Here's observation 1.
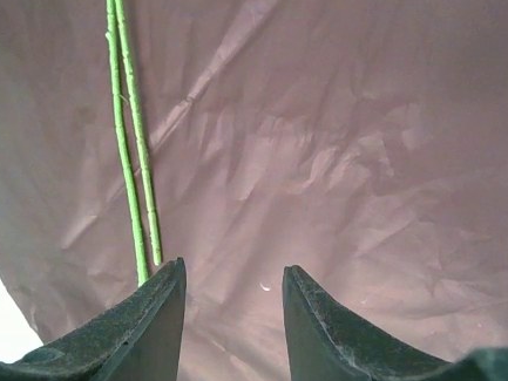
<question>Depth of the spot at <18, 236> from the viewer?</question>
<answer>I'd say 0.413 m.</answer>
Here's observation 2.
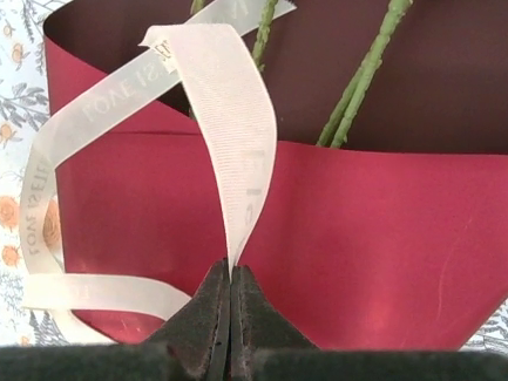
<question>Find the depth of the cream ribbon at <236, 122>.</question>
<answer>Its depth is about 0.149 m.</answer>
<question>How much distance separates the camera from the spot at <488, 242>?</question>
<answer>The camera is 0.202 m from the spot at <488, 242>.</answer>
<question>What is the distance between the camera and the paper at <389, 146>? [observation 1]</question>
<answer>Roughly 0.245 m from the viewpoint.</answer>
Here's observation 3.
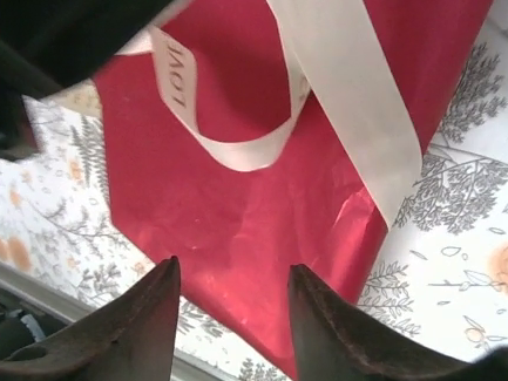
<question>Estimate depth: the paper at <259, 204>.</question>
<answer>Roughly 0.226 m from the viewpoint.</answer>
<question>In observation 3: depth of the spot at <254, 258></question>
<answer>It's roughly 0.239 m from the lens.</answer>
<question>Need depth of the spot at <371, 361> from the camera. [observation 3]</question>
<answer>0.070 m or so.</answer>
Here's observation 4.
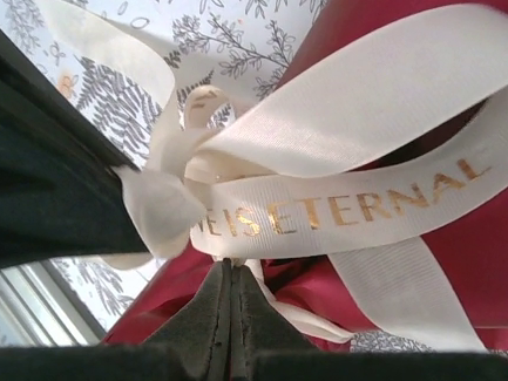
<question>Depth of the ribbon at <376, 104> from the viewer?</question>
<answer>Around 0.103 m.</answer>
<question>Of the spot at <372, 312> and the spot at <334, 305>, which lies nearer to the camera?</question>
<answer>That's the spot at <372, 312>.</answer>
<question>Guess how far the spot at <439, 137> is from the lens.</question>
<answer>It's 0.121 m away.</answer>
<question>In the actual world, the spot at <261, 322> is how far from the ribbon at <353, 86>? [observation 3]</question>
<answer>About 0.143 m.</answer>
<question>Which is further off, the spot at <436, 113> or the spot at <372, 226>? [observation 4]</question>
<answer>the spot at <372, 226></answer>
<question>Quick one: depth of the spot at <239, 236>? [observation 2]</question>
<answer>Its depth is about 0.137 m.</answer>
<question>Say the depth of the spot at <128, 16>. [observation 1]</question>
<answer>0.320 m from the camera.</answer>
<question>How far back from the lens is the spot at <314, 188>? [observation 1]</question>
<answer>Somewhere near 0.267 m.</answer>
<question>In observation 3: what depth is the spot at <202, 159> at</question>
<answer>About 0.242 m.</answer>
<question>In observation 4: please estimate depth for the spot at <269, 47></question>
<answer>I'd estimate 0.208 m.</answer>
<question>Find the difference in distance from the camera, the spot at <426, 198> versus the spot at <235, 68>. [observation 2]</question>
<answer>Around 0.042 m, I think.</answer>
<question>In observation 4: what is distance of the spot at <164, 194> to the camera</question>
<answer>The camera is 0.125 m from the spot at <164, 194>.</answer>
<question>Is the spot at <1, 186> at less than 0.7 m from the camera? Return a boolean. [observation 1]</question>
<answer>true</answer>
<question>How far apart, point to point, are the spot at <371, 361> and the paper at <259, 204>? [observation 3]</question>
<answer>Looks like 0.158 m.</answer>
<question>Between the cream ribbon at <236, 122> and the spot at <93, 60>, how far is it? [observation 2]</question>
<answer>Around 0.187 m.</answer>
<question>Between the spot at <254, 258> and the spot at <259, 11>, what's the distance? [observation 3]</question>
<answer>Straight line: 0.119 m.</answer>
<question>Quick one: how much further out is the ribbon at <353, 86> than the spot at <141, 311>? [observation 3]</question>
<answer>It's 0.057 m deeper.</answer>
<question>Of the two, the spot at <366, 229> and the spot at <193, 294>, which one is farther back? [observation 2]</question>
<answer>That would be the spot at <193, 294>.</answer>
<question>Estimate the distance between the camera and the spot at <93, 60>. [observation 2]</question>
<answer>Close to 0.296 m.</answer>
